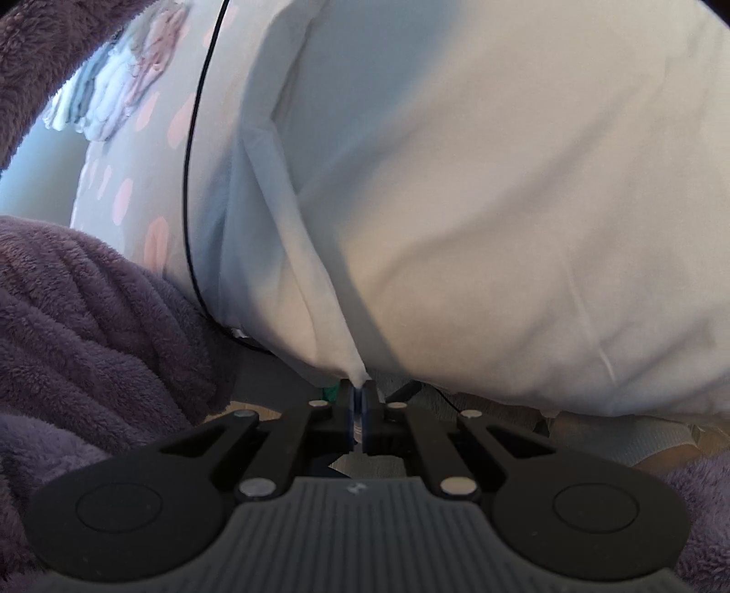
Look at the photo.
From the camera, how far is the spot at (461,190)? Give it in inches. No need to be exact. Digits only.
6
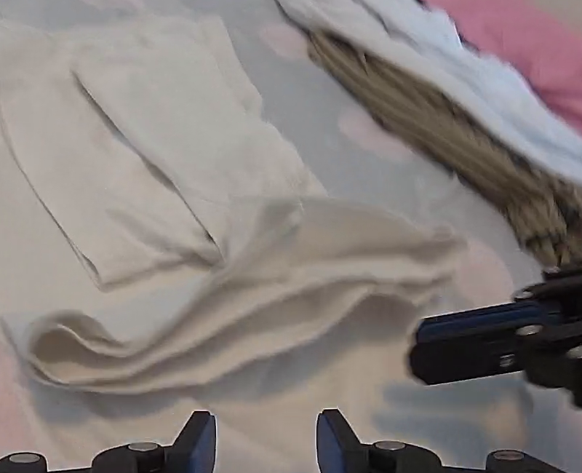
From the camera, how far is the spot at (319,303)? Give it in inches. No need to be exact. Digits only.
9
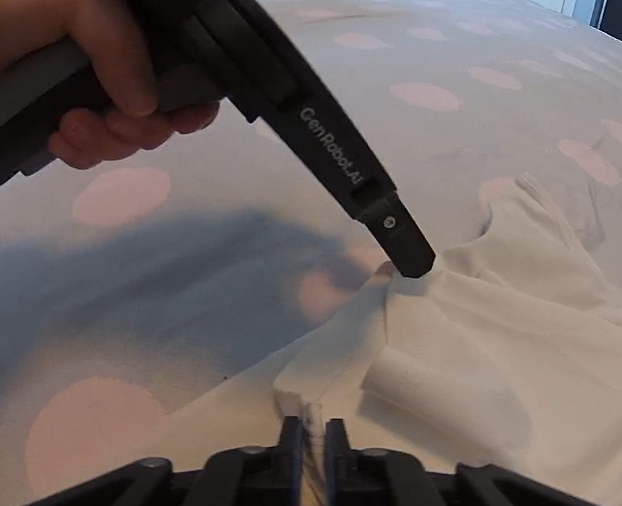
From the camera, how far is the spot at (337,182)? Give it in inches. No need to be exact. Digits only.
7
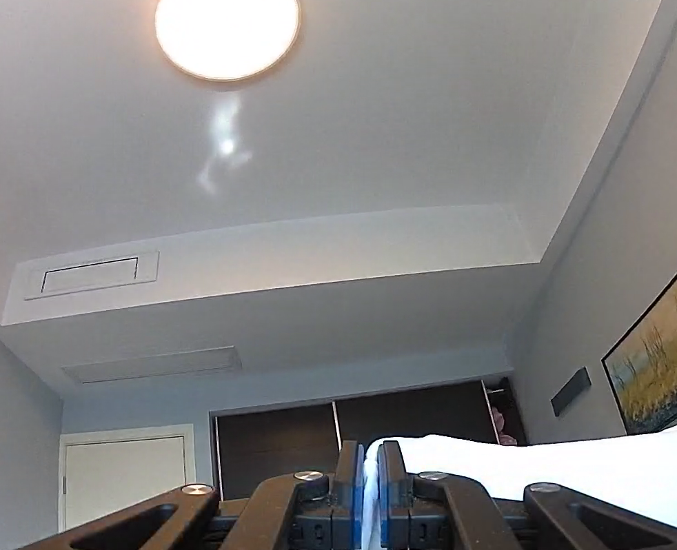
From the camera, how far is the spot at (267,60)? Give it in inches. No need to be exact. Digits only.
68
